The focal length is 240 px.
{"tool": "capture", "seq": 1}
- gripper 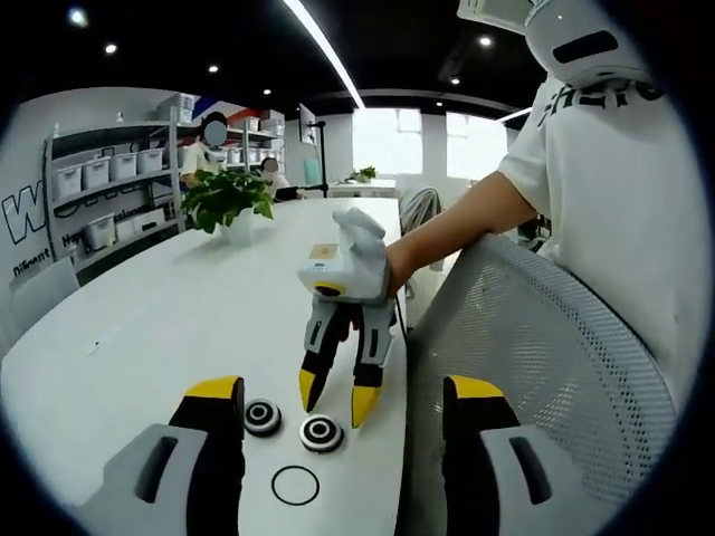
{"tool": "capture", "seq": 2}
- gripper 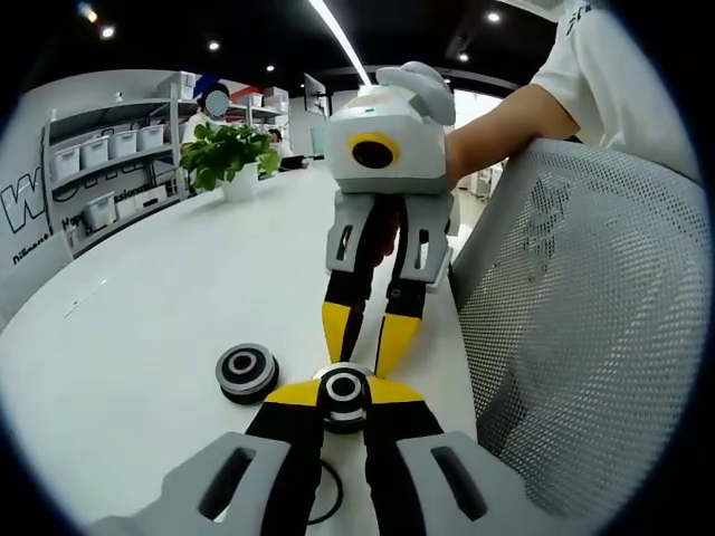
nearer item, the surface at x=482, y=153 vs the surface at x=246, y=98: surface at x=482, y=153
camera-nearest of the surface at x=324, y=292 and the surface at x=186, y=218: surface at x=324, y=292
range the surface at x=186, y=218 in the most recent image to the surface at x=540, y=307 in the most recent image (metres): 0.84
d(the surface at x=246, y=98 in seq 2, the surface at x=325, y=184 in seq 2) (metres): 3.25
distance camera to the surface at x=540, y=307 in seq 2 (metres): 0.14
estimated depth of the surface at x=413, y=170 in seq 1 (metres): 5.20
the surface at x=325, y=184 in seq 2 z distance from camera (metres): 0.87
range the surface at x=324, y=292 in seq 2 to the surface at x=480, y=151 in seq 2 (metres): 0.23
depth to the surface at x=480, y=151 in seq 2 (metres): 0.20
